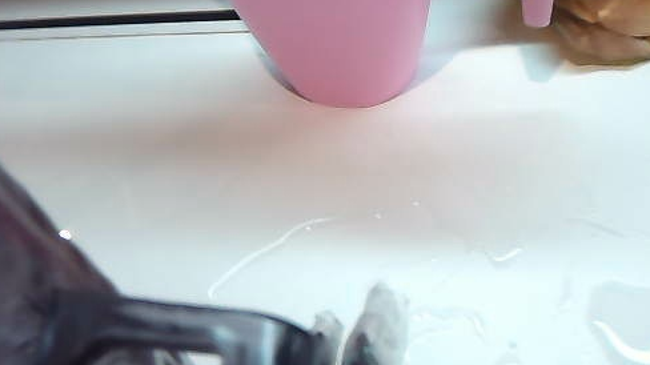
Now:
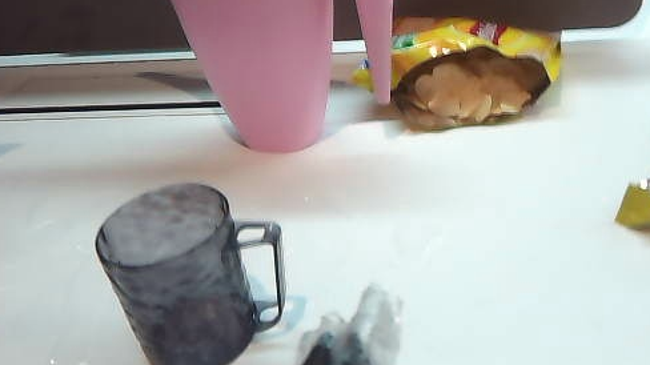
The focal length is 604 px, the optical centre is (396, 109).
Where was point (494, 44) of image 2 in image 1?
out of view
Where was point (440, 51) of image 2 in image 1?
out of view
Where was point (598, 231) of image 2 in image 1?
out of view
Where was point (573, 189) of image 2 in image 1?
out of view
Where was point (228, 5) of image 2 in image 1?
out of view
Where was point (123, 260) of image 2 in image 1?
out of view
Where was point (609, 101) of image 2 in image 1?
out of view
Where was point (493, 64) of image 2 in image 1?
out of view
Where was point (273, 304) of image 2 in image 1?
out of view
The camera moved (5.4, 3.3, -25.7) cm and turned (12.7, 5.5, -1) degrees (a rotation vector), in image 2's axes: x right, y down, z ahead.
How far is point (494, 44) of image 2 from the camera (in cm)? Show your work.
Same point in image 1: out of view, so can't triangulate
Estimated depth ≈ 63.3 cm
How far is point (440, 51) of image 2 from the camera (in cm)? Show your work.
Same point in image 1: out of view, so can't triangulate
Estimated depth ≈ 62.8 cm
